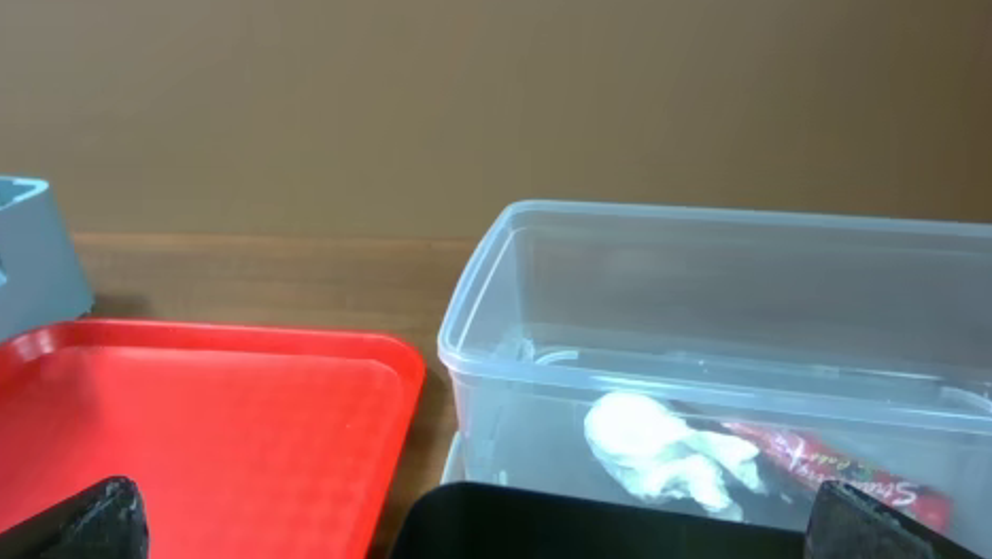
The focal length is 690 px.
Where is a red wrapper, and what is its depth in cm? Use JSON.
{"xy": [814, 462], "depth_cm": 27.0}
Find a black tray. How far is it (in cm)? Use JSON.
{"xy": [648, 551], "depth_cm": 28.8}
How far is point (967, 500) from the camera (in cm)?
25.6
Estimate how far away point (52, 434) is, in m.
0.399
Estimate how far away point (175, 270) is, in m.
0.596
